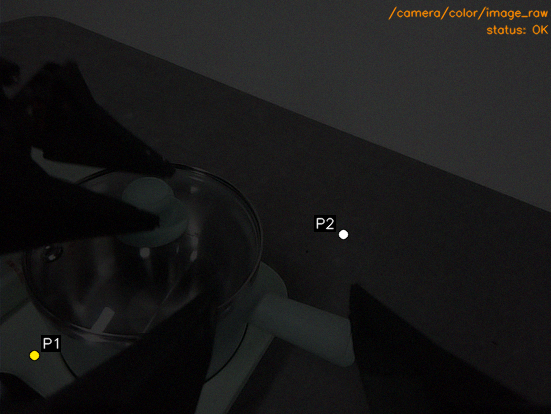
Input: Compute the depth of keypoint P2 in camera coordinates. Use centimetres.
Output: Around 51.4 centimetres.
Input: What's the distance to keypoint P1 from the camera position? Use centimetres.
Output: It's roughly 29.1 centimetres from the lens.
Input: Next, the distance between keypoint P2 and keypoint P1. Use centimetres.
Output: They're about 35.6 centimetres apart.
